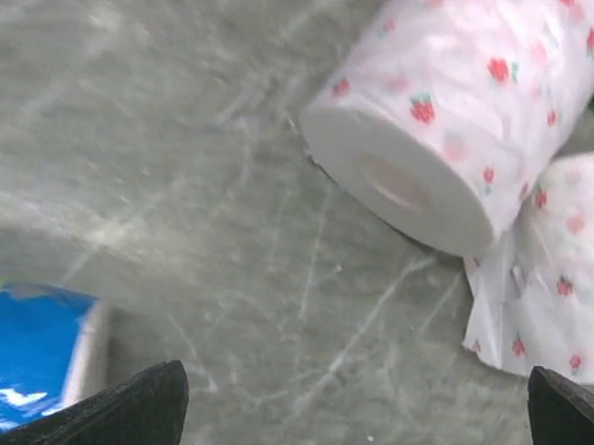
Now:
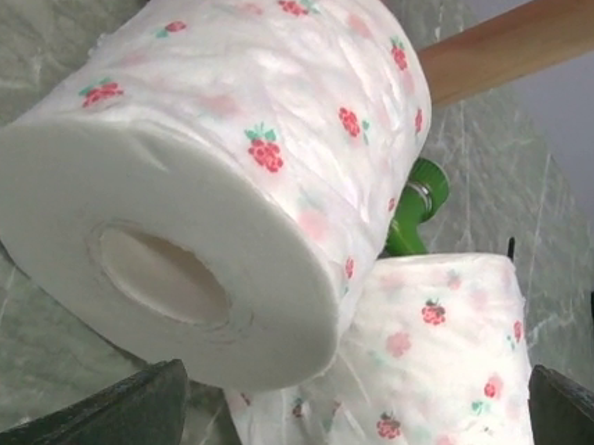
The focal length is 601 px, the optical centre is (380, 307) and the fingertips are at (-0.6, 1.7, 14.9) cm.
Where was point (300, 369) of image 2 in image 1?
[478, 243]
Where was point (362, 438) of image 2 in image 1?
[547, 293]
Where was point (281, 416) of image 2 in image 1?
[501, 274]
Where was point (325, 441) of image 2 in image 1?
[522, 293]
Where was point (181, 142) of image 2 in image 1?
[372, 113]
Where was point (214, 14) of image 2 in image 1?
[411, 10]
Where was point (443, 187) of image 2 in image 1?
out of view
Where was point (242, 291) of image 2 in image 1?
[433, 194]
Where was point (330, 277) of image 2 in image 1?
[470, 184]
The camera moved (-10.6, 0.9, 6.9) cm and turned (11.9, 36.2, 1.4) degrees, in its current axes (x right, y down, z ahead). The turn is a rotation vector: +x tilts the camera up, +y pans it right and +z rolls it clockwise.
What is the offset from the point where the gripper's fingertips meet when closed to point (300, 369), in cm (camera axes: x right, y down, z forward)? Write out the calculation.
Match in image 1: (478, 243)
Lens distortion: small
With the camera's turn undone = (478, 243) rotated by (-11.9, -36.2, -1.4) degrees = (73, 375)
Shift in x = 73 - 300 = -227 px
Pixels from centre = 73 - 380 = -307 px
Depth = (focal length · move right - pixels from centre · move ahead) / shift = (601 · (-10.6) - (-307) · 6.9) / (-227) = (-6370.6 - (-2118.3)) / (-227) = -4252.3 / (-227) = 18.7 cm
Right of the camera = (x - centre x) · depth / focal length = (300 - 380) · 18.7 / 601 = -2.5 cm
Down from the camera = (y - centre y) · depth / focal length = (369 - 307) · 18.7 / 601 = 1.9 cm
Offset = (right, down, depth) - fingertips = (-2.5, 1.9, 18.7) - (-0.6, 1.7, 14.9) = (-1.9, 0.2, 3.8) cm
If I closed now, would that point be between the fingertips? no
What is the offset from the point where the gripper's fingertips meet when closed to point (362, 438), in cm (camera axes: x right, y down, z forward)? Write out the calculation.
Match in image 1: (547, 293)
Lens distortion: small
With the camera's turn undone = (547, 293) rotated by (-11.9, -36.2, -1.4) degrees = (153, 426)
Shift in x = 153 - 362 = -209 px
Pixels from centre = 153 - 380 = -227 px
Depth = (focal length · move right - pixels from centre · move ahead) / shift = (601 · (-10.6) - (-227) · 6.9) / (-209) = (-6370.6 - (-1566.3)) / (-209) = -4804.3 / (-209) = 23.0 cm
Right of the camera = (x - centre x) · depth / focal length = (362 - 380) · 23.0 / 601 = -0.7 cm
Down from the camera = (y - centre y) · depth / focal length = (438 - 307) · 23.0 / 601 = 5.0 cm
Offset = (right, down, depth) - fingertips = (-0.7, 5.0, 23.0) - (-0.6, 1.7, 14.9) = (-0.1, 3.3, 8.1) cm
If I closed now, would that point be between the fingertips? no
